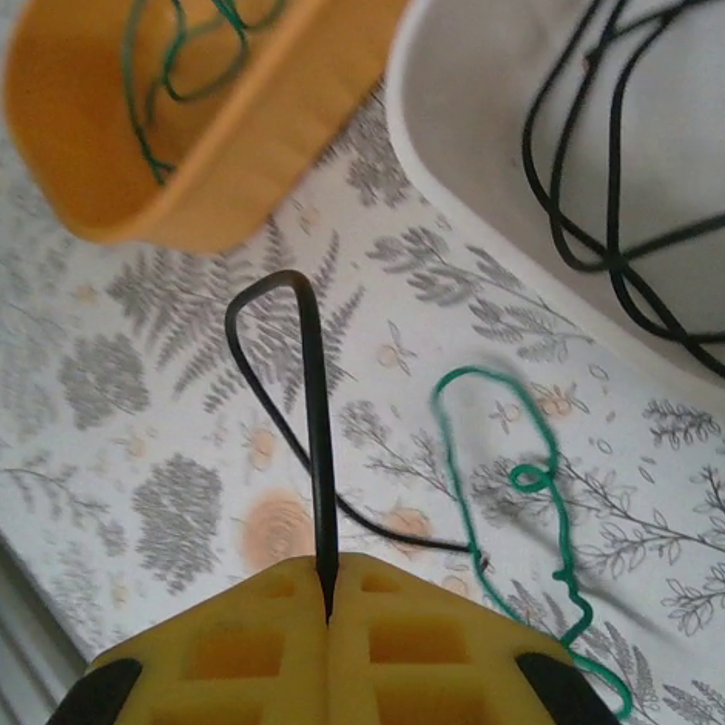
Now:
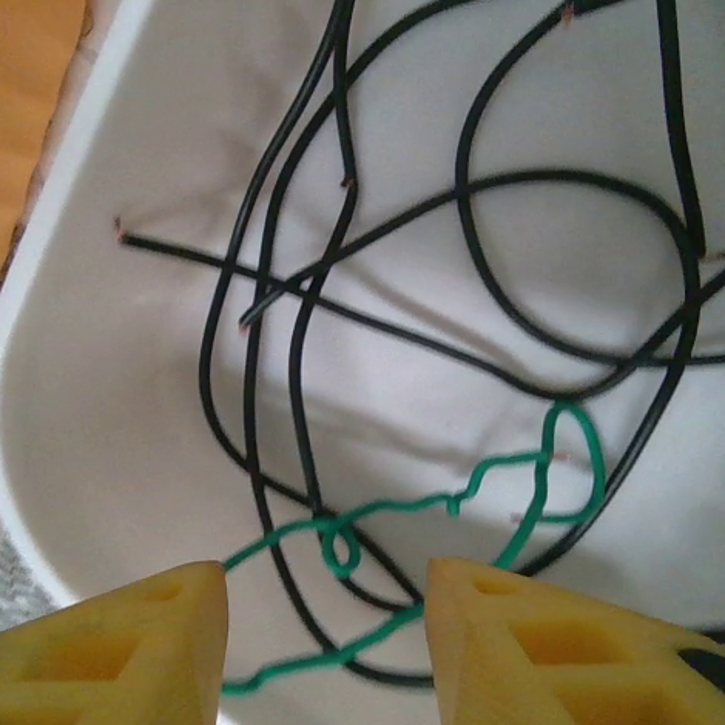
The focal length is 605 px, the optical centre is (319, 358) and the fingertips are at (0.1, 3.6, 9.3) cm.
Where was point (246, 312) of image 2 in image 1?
[590, 50]
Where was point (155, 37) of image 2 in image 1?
out of view
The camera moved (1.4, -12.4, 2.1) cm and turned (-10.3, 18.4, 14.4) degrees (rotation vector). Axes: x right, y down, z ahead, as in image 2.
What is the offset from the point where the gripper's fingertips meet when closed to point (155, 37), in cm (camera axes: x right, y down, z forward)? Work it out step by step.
Same point in image 1: out of view, so can't triangulate
Depth by eye ~ 10.2 cm
Right of the camera = (x - centre x) * depth / focal length = (155 - 319) * 10.2 / 605 = -2.8 cm
Down from the camera = (y - centre y) * depth / focal length = (37 - 358) * 10.2 / 605 = -5.4 cm
From the fingertips = (right, down, depth) - fingertips = (-2.8, -5.4, 10.2) - (0.1, 3.6, 9.3) = (-2.9, -9.0, 0.9) cm
Is that point where the fingertips would close? no
